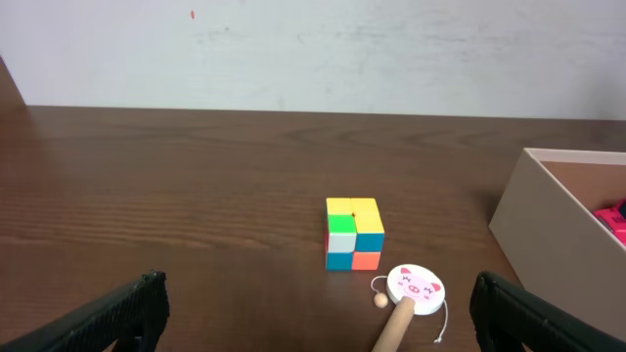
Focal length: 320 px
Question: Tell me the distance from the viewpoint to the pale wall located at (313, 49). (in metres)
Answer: The pale wall located at (313, 49) sits about 0.554 metres away.

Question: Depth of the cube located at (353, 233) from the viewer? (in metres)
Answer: Looks like 0.279 metres.

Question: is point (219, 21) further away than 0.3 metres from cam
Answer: yes

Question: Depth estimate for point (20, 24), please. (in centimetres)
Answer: 53.6 centimetres or so.

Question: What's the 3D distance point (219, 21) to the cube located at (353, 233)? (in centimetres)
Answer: Around 44.4 centimetres, point to point.

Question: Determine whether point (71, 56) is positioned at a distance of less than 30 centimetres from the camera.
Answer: no

